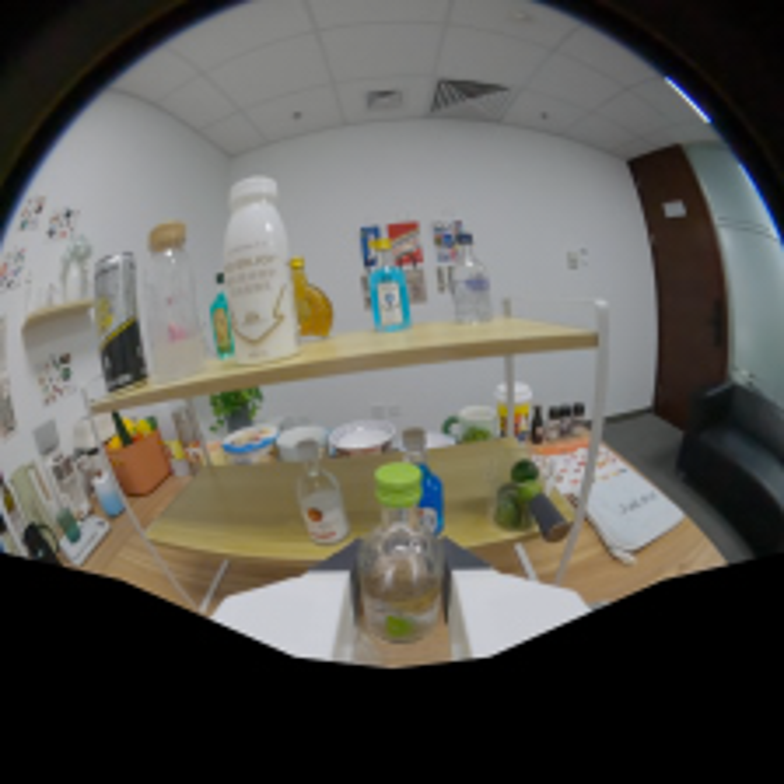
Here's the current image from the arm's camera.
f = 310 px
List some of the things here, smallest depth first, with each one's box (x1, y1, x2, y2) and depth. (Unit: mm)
white plastic bottle: [224, 178, 298, 364], 183 mm
glass bottle with cork: [144, 220, 203, 382], 198 mm
small blue bottle: [402, 427, 444, 536], 234 mm
clear bottle with white label: [298, 441, 350, 546], 237 mm
small blue bottle: [368, 238, 410, 332], 286 mm
green glass bottle: [210, 273, 234, 360], 293 mm
amber glass bottle: [290, 256, 332, 336], 301 mm
white bowl: [276, 427, 329, 462], 666 mm
white bowl: [392, 430, 455, 452], 700 mm
white bowl: [329, 420, 396, 455], 702 mm

